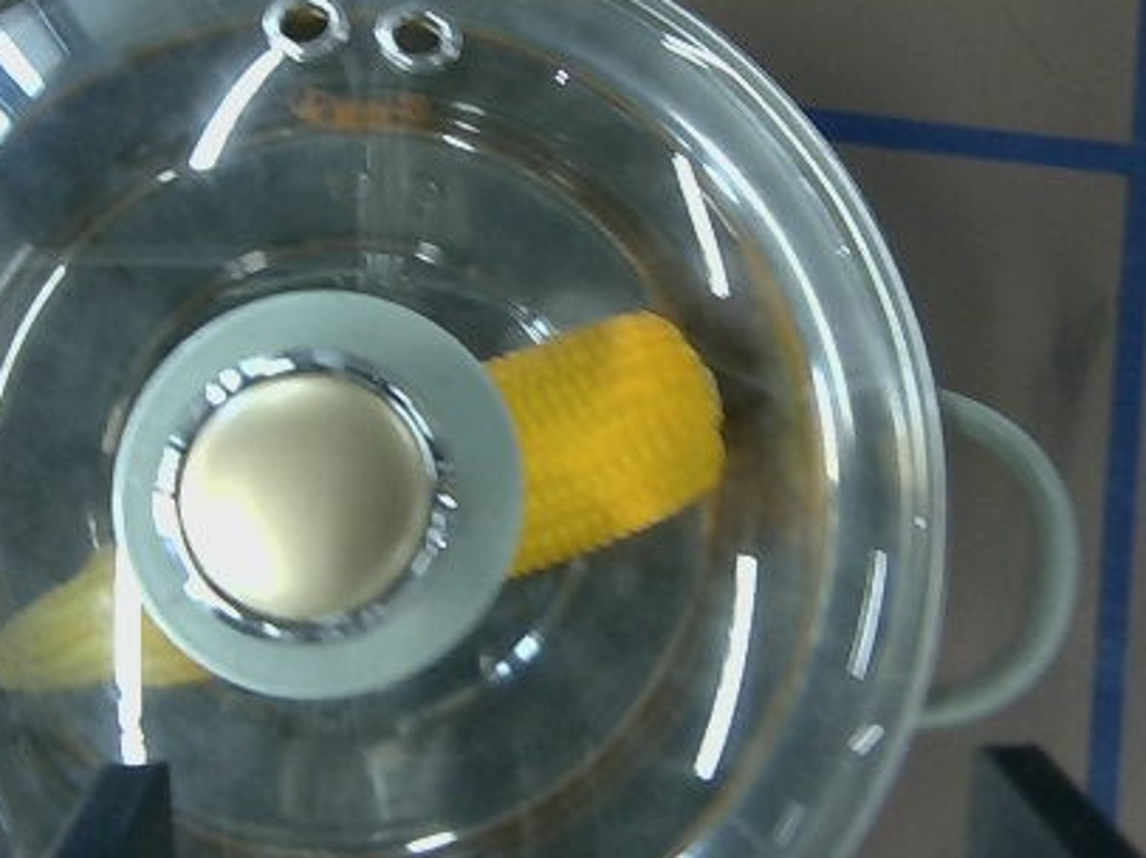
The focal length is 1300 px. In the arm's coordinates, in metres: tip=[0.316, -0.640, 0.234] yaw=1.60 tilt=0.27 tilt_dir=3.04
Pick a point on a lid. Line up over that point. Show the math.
Lid: pixel (328, 368)
Spot straight below the gripper: (495, 653)
Offset right in the image: about -0.030 m
Offset up in the image: about 0.054 m
Image right, in the arm's axes = (cos(yaw), sin(yaw)) = (cos(1.60), sin(1.60)) = (-0.029, 1.000)
Image up, in the arm's axes = (-sin(yaw), cos(yaw)) = (-1.000, -0.029)
Move = offset right * image right + offset up * image up = -0.030 * (-0.029, 1.000) + 0.054 * (-1.000, -0.029) = (-0.053, -0.032) m
Goal = tip + move = (0.316, -0.640) + (-0.053, -0.032) = (0.263, -0.672) m
Length of the move = sqrt((-0.053)^2 + (-0.032)^2) = 0.062 m
Already lined up (within 0.02 m)? 0.062 >= 0.02, so no
